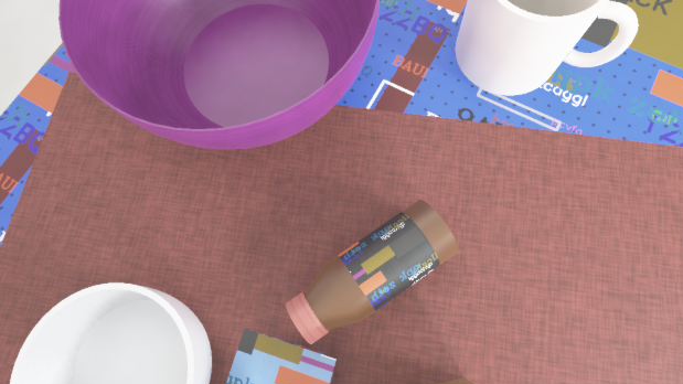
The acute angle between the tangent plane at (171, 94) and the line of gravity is 45°.
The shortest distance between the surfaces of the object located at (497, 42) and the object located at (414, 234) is 4.4 inches.
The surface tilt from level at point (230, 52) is 0°.
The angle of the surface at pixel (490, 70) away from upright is 1°.
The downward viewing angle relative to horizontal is 73°.
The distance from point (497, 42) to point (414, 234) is 5.5 inches.
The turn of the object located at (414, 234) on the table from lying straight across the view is 34°.
